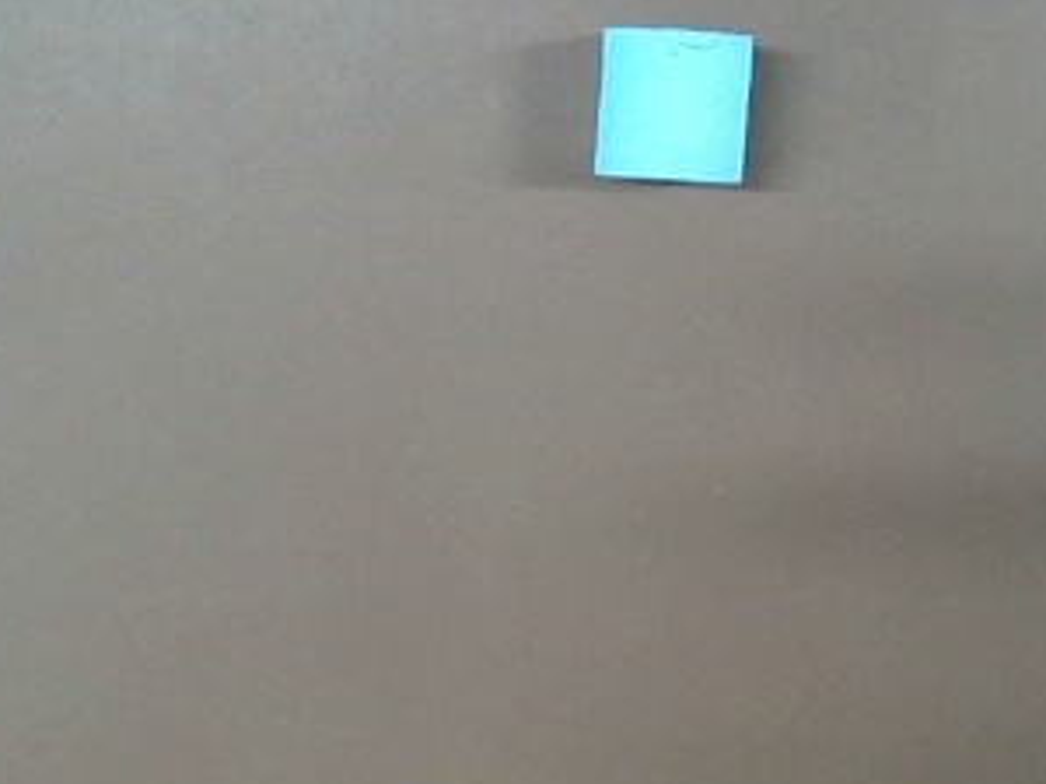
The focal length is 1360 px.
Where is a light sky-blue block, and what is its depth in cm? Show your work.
Position in the image: (673, 85)
Endpoints: (669, 178), (679, 28)
Size in pixels = √((679 − 669)² + (178 − 28)²) = 150 px
Actual size ≈ 6.0 cm
Depth = focal length × actual size ÷ size in pixels = 1360 × 6.0 ÷ 150 = 54.4 cm
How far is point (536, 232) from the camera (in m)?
0.630
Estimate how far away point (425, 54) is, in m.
0.614
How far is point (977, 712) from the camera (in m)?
0.676
